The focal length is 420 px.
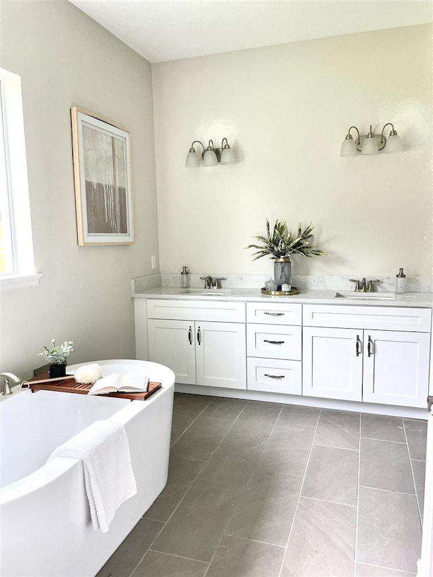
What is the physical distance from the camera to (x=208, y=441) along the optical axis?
2641 millimetres

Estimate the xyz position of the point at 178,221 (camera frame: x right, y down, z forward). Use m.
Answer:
(-0.34, -0.60, 3.80)

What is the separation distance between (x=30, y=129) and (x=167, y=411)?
168 cm

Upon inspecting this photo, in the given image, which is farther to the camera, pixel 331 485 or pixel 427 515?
pixel 331 485

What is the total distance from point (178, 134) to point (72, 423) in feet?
8.52

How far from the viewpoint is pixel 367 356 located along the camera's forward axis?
114 inches

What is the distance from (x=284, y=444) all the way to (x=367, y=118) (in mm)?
2429

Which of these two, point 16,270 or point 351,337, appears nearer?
point 16,270

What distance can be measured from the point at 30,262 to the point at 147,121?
6.14ft

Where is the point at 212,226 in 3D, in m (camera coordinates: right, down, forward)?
(-0.04, -0.54, 3.70)

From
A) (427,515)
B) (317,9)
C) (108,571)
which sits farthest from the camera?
(317,9)

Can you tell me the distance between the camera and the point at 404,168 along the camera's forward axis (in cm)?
316

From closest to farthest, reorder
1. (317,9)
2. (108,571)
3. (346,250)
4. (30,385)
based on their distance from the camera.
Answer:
1. (108,571)
2. (30,385)
3. (317,9)
4. (346,250)

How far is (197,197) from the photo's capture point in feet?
12.2

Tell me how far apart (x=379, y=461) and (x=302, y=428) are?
55 centimetres

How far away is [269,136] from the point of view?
346 centimetres

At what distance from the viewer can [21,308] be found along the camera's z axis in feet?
7.49

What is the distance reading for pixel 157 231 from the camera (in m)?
3.85

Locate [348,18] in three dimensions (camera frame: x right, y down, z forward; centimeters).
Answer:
(90, -186, 292)

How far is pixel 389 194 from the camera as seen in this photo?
3.21 meters

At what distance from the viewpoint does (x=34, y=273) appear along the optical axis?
7.79 feet

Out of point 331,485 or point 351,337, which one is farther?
point 351,337

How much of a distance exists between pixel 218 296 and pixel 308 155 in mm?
1336
